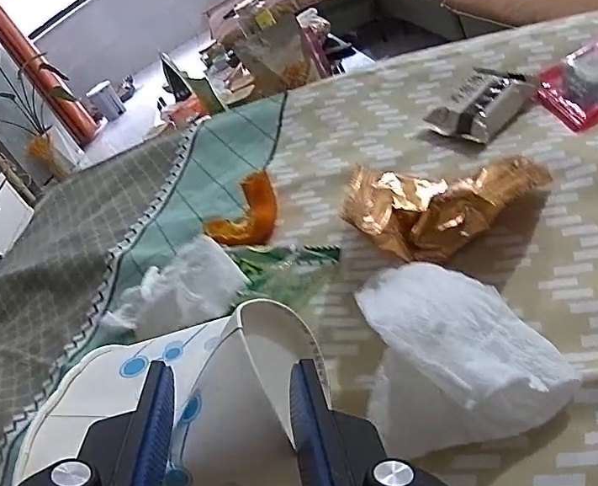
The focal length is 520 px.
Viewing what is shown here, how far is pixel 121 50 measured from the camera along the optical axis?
4.399 m

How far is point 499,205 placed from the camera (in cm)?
19.7

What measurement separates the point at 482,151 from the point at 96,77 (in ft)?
16.006

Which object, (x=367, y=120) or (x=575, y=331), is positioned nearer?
(x=575, y=331)

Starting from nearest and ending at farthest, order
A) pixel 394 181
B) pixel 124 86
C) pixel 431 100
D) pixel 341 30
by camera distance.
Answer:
pixel 394 181, pixel 431 100, pixel 341 30, pixel 124 86

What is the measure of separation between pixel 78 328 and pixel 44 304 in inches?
2.36

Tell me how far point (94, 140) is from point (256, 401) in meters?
3.930

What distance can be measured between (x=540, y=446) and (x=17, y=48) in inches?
154.27

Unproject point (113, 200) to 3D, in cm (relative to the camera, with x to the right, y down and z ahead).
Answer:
(-15.1, -3.6, 40.6)

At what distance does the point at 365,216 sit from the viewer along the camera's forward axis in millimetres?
223

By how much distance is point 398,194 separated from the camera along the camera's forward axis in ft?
0.768

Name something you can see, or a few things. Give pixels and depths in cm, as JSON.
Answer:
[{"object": "gold wrapper", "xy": [439, 205], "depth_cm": 20.6}, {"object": "crumpled white tissue", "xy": [456, 356], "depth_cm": 14.3}]

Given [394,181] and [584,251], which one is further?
[394,181]

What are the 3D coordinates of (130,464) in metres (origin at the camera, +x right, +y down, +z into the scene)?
(-0.029, 0.039, 0.081)

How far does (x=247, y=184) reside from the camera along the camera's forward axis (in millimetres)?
306

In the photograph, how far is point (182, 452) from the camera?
113mm

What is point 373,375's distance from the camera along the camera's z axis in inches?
7.44

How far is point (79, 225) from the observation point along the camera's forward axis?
0.406 metres
